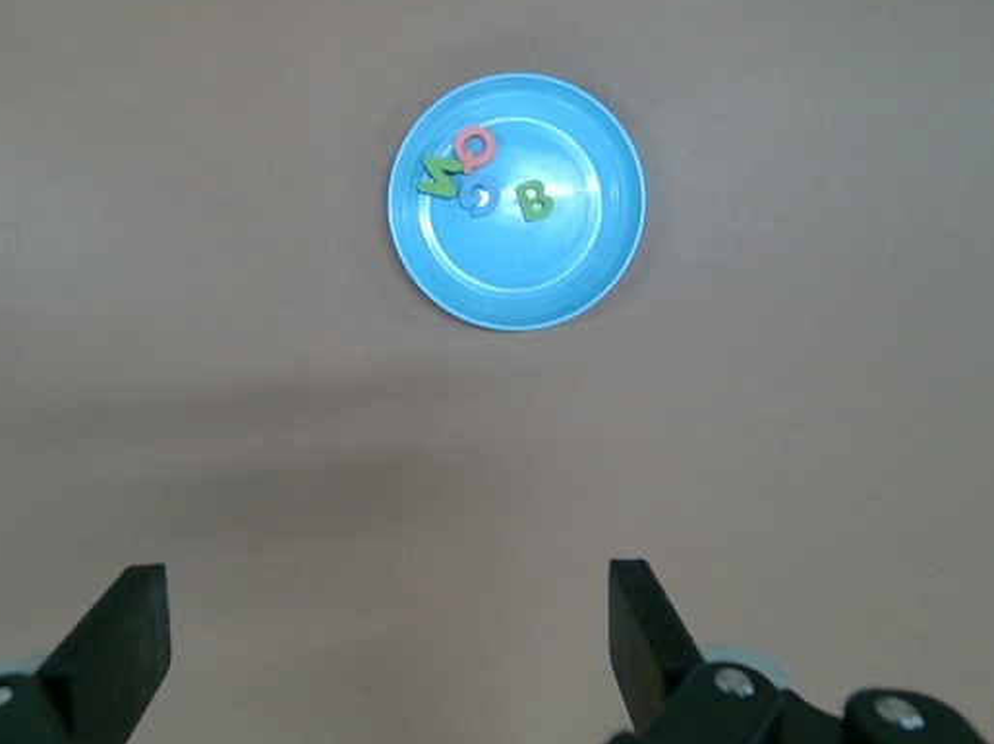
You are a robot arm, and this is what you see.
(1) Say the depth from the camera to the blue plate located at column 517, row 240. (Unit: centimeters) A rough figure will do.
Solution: 59 centimeters.
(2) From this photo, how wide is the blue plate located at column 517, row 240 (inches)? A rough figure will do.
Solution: 8 inches.
